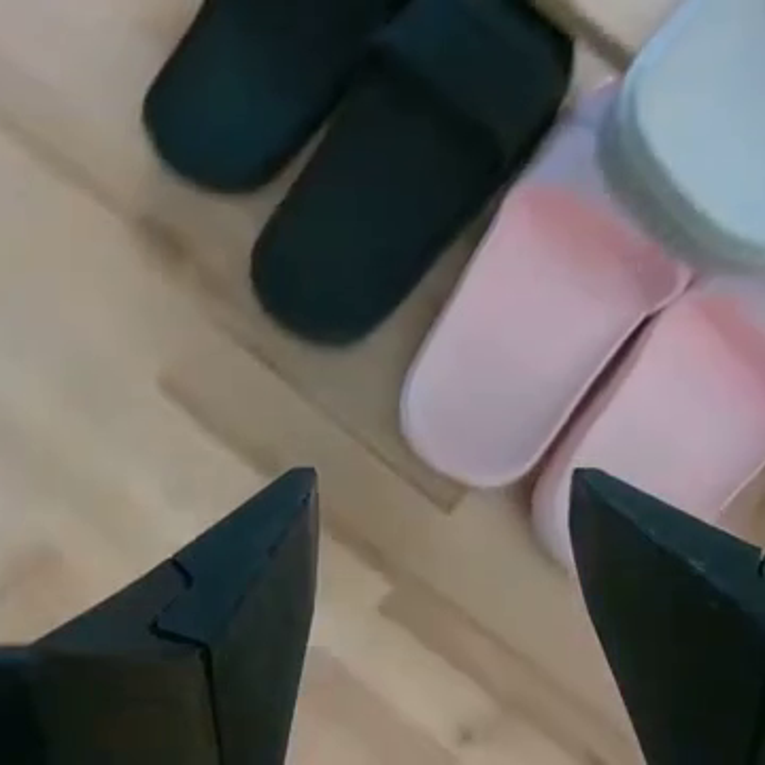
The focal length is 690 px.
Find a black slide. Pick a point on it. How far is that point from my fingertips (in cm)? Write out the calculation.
Where the fingertips would meet: at (464, 500), depth ≈ 10.9 cm
Black slide: at (449, 107), depth ≈ 33.1 cm
Ahead = object depth − fingertip depth = 33.1 − 10.9 = 22.2 cm
Right of the fingertips ≈ 1.4 cm
Down from the fingertips ≈ -15.1 cm
Total distance = √(ahead² + right² + down²) = √(22.2² + 1.4² + (-15.1)²) = 26.9 cm
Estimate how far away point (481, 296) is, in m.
0.343
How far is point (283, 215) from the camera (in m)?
0.339
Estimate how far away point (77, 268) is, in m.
0.347
